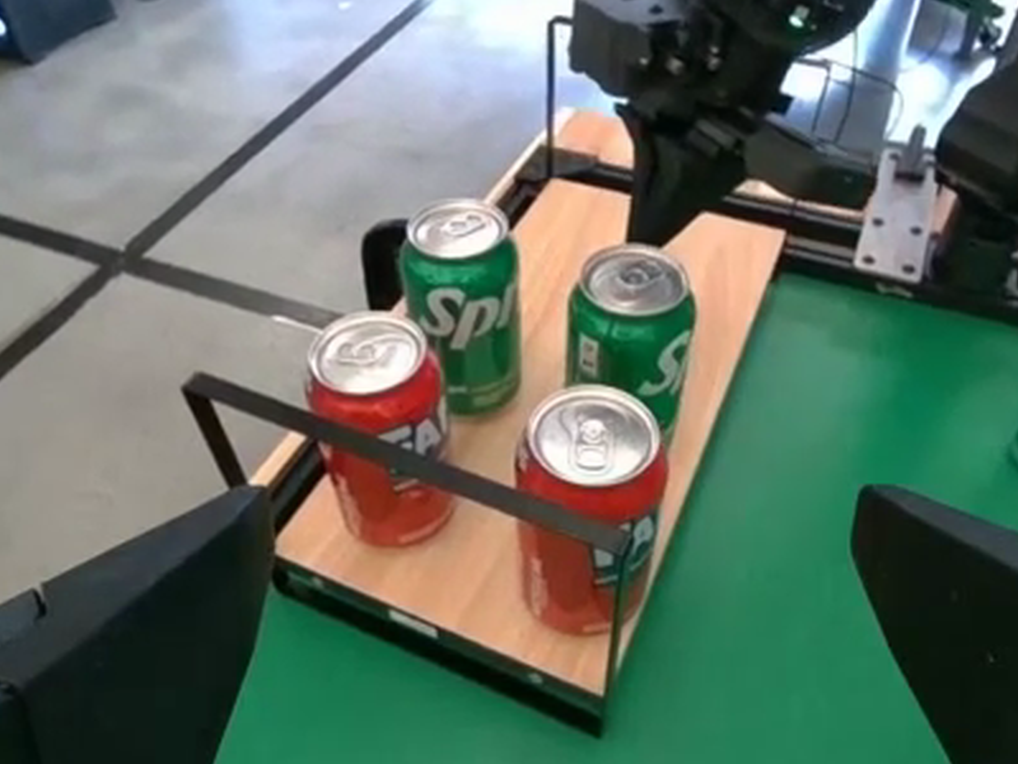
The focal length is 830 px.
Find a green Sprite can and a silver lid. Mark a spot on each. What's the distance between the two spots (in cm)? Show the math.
Green Sprite can: pixel (461, 261), depth ≈ 43.7 cm
Silver lid: pixel (591, 431), depth ≈ 35.1 cm
Offset across the image ≈ 10.3 cm
Depth offset = 43.7 - 35.1 = 8.6 cm
Total distance = √(offset across the image² + depth offset²) = √(10.3² + 8.6²) = 13.4 cm
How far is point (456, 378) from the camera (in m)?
0.49
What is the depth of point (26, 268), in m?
2.24
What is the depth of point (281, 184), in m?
2.51
